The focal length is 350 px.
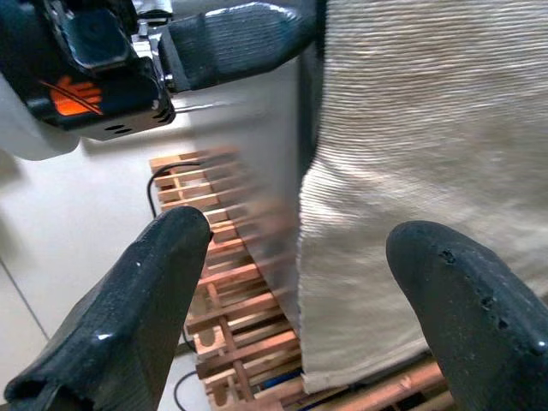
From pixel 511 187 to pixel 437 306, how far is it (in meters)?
0.153

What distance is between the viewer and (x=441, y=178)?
0.569 ft

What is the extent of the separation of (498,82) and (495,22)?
26mm

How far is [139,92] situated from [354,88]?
8.9 centimetres

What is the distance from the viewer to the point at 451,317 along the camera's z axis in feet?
0.242

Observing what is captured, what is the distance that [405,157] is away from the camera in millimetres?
161

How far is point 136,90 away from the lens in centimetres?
10.3

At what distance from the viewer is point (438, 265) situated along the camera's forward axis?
7.8 centimetres

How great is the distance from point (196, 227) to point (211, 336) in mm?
249

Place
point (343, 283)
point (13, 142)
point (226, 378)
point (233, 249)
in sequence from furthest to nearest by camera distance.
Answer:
point (233, 249) > point (226, 378) > point (343, 283) > point (13, 142)

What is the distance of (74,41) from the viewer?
90 millimetres

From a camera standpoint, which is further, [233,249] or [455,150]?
[233,249]

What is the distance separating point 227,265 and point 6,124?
0.304 meters

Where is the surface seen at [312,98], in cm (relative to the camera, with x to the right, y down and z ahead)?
(1.8, -4.9, 16.5)

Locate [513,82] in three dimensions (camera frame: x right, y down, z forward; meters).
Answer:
(0.104, -0.052, 0.152)

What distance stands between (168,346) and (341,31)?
0.129 m

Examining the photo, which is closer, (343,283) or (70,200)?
(343,283)

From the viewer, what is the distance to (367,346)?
0.849 ft

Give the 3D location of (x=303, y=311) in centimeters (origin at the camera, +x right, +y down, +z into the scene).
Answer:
(1.9, 7.2, 22.8)

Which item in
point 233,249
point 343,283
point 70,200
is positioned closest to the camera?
point 343,283

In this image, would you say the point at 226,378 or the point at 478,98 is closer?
the point at 478,98

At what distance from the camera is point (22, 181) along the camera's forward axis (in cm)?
52.5

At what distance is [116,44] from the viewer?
0.094 m
